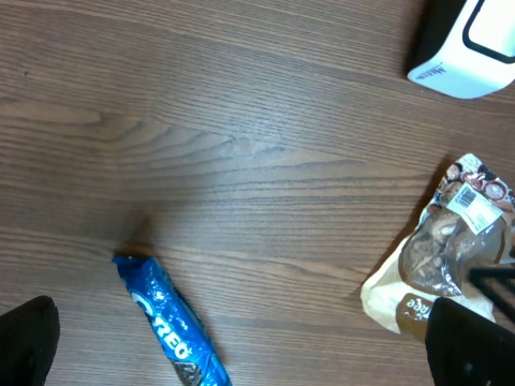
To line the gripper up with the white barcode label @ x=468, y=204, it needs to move 260 millimeters right.
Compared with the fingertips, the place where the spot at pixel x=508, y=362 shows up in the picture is lower.
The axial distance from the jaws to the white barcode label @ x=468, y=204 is 276 millimeters.
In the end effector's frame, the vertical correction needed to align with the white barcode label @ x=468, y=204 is 110 millimeters down.
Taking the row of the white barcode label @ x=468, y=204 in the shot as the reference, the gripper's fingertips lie below it.
